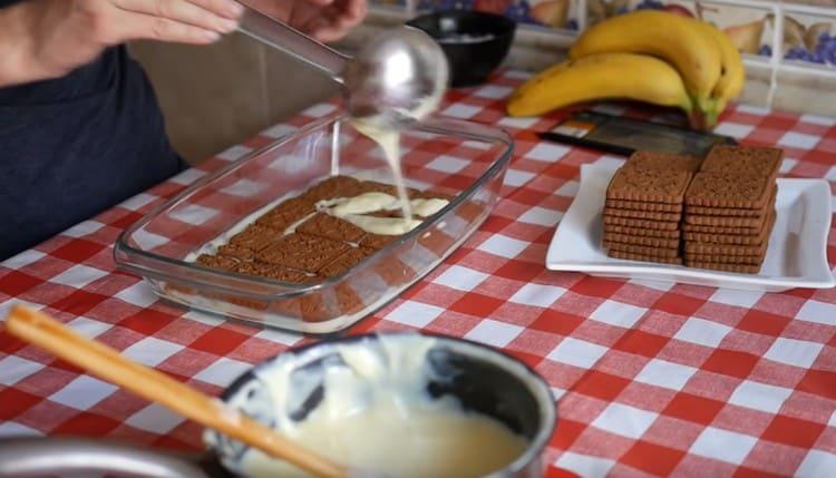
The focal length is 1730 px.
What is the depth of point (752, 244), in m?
1.326
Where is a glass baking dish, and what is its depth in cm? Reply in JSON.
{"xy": [294, 173], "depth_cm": 152.7}
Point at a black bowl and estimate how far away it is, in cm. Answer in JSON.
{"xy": [469, 41], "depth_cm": 170.5}
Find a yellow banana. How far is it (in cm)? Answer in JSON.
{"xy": [601, 83], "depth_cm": 165.6}
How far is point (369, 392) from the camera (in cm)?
112.7
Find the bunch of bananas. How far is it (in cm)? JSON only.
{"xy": [641, 68], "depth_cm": 163.6}
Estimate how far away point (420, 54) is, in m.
1.343
